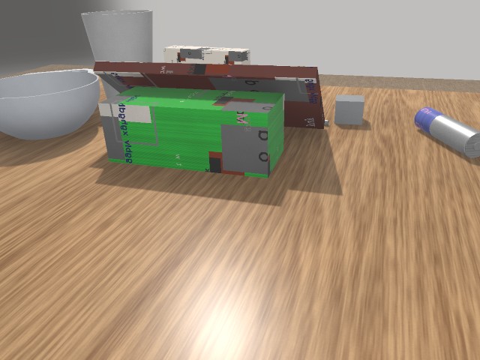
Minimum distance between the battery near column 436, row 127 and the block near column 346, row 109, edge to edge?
4.1 centimetres
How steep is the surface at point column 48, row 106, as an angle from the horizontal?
82°
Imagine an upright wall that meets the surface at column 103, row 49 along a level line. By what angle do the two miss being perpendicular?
83°
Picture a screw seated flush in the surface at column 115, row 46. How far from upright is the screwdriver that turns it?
83°
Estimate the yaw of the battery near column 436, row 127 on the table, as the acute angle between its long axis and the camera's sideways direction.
82°
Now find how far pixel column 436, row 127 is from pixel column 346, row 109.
7.3 centimetres
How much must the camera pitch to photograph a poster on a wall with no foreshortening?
26°
